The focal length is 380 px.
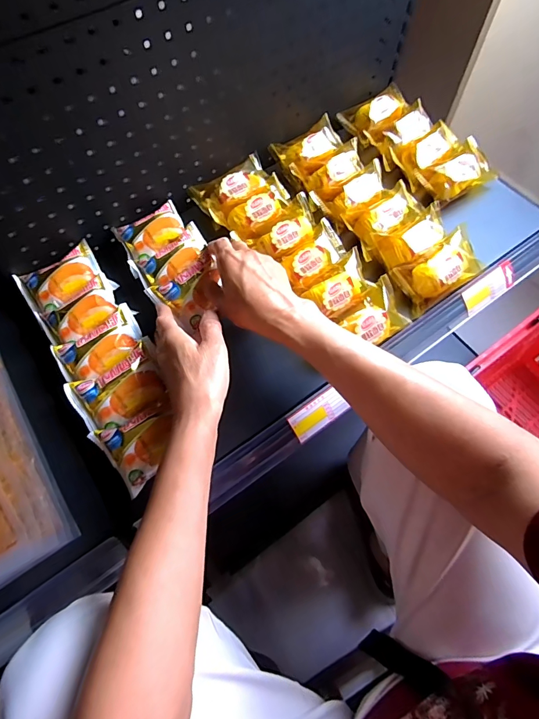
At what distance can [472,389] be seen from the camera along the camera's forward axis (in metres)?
0.414

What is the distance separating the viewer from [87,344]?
436 millimetres

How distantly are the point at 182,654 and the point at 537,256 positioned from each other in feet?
2.007

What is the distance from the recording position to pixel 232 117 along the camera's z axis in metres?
0.504

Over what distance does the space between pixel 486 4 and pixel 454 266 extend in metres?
0.512

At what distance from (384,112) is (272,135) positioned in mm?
181

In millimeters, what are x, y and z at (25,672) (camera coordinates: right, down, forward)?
(-189, 242, 297)

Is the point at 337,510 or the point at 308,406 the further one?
the point at 337,510

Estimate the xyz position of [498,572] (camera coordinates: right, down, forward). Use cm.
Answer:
(21.7, 20.3, 36.3)

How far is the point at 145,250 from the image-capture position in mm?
507

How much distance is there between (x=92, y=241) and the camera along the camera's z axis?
1.701 ft

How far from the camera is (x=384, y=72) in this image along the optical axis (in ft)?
1.964

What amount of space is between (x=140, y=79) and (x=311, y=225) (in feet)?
0.817

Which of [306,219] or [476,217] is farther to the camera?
[476,217]

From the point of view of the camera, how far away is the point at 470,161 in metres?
0.532

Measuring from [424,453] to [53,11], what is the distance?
50.0cm

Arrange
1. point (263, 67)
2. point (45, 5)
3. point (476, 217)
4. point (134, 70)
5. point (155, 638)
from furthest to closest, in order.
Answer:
point (476, 217) → point (263, 67) → point (134, 70) → point (45, 5) → point (155, 638)

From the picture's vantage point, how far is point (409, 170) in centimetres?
55.9

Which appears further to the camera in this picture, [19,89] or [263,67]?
[263,67]

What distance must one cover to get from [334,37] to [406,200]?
226 millimetres

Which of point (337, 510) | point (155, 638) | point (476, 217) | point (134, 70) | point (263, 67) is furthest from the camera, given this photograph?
point (337, 510)

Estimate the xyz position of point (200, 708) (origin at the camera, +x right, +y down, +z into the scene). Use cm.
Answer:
(-5.8, 29.1, 31.9)

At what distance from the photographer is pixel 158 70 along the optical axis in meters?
0.413
